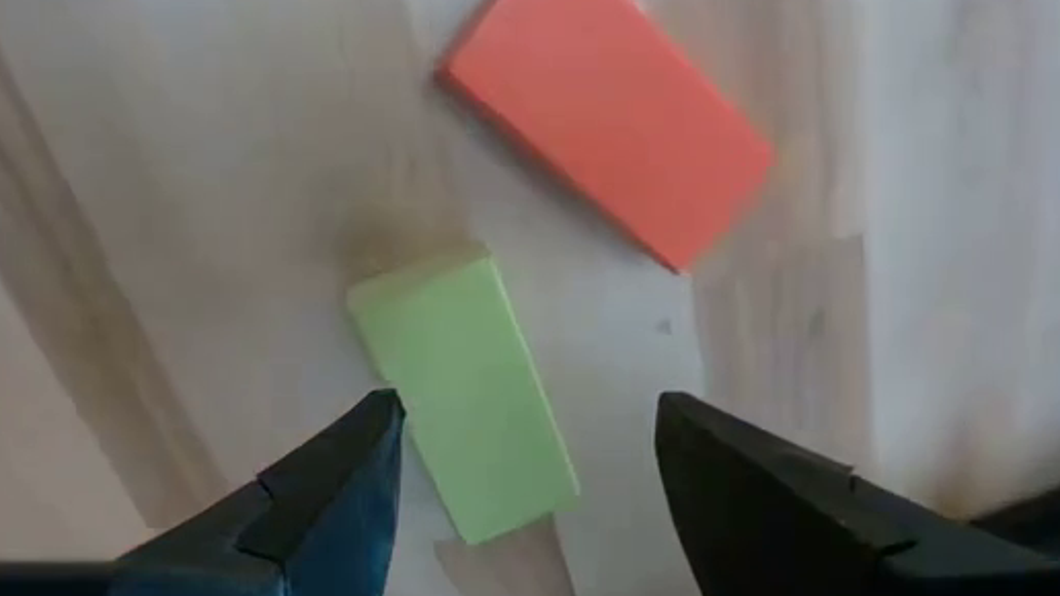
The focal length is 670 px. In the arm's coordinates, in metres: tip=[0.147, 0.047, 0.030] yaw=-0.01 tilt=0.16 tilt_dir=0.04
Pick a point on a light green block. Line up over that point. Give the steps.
Light green block: at (463, 393)
Where the gripper would land: (505, 358)
Error right in the picture ≈ -0.009 m
Error up in the picture ≈ -0.007 m
Picture right, in the arm's axes = (cos(yaw), sin(yaw)) = (cos(-0.01), sin(-0.01)) = (1.000, -0.010)
Picture up, in the arm's axes = (-sin(yaw), cos(yaw)) = (0.010, 1.000)
Move = error right × picture right + error up × picture up = -0.009 × (1.000, -0.010) + (-0.007) × (0.010, 1.000) = (-0.009, -0.007) m
Target = tip + move = (0.147, 0.047) + (-0.009, -0.007) = (0.138, 0.040) m
Length of the move = √((-0.009)² + (-0.007)²) = 0.011 m
Already lined up (within 0.02 m)? 0.011 < 0.02, so yes
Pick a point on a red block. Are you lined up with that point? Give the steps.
Red block: at (607, 101)
Where the gripper would land: (505, 358)
Error right in the picture ≈ 0.018 m
Error up in the picture ≈ 0.049 m
Picture right, in the arm's axes = (cos(yaw), sin(yaw)) = (cos(-0.01), sin(-0.01)) = (1.000, -0.010)
Picture up, in the arm's axes = (-sin(yaw), cos(yaw)) = (0.010, 1.000)
Move = error right × picture right + error up × picture up = 0.018 × (1.000, -0.010) + 0.049 × (0.010, 1.000) = (0.018, 0.049) m
Target = tip + move = (0.147, 0.047) + (0.018, 0.049) = (0.165, 0.096) m
Length of the move = √(0.018² + 0.049²) = 0.052 m
Lined up (within 0.02 m)? 0.052 ≥ 0.02, so no
